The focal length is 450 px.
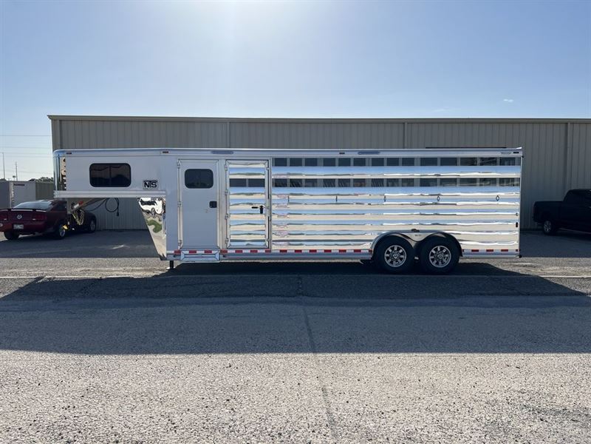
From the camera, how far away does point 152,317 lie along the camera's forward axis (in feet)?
21.5

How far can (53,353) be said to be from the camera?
5125 mm

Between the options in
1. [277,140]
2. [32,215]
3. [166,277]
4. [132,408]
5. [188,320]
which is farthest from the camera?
[277,140]

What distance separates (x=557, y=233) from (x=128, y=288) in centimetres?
1687

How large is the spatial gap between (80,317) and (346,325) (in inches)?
154

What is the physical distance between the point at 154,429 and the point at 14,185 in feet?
85.6

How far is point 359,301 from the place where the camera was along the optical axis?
7461 millimetres

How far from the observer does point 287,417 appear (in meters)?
3.65

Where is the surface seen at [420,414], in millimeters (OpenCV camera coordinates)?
(1045, 1599, 3730)

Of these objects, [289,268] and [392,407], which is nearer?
[392,407]

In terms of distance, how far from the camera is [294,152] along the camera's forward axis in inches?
371

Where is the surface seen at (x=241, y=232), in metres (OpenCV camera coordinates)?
(-1.14, 0.23, 9.55)

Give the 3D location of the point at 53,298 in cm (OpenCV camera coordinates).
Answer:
(-418, 132, 773)

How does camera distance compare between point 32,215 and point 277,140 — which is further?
point 277,140

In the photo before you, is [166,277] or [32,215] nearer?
[166,277]

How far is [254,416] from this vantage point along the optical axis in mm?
3670

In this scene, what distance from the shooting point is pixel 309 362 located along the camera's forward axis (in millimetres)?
4836

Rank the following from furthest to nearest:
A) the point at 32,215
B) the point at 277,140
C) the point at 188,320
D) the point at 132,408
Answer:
1. the point at 277,140
2. the point at 32,215
3. the point at 188,320
4. the point at 132,408

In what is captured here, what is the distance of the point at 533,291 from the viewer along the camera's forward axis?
320 inches

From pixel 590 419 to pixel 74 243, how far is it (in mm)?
15684

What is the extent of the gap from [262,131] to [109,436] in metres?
16.6

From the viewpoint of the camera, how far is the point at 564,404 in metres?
3.89

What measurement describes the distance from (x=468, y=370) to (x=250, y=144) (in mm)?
15616
